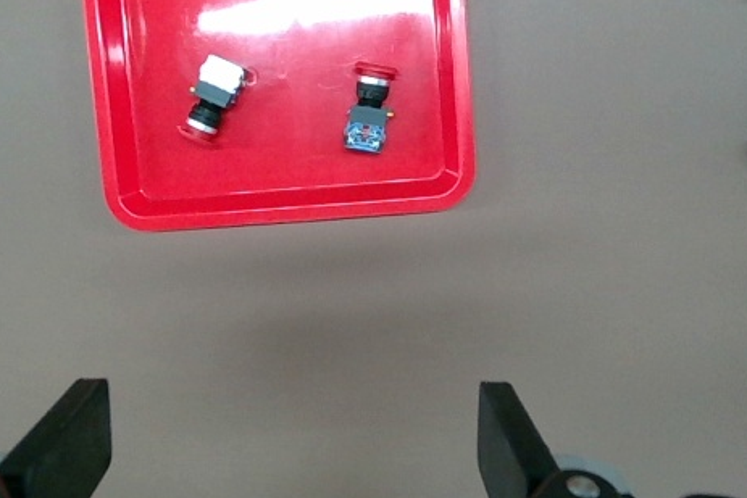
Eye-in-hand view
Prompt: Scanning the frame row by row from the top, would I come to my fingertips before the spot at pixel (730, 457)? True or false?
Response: True

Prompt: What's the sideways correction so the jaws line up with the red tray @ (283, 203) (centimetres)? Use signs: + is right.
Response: -4

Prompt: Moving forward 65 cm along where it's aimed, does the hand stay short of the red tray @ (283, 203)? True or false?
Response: False

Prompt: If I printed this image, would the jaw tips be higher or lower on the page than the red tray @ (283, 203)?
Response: Lower

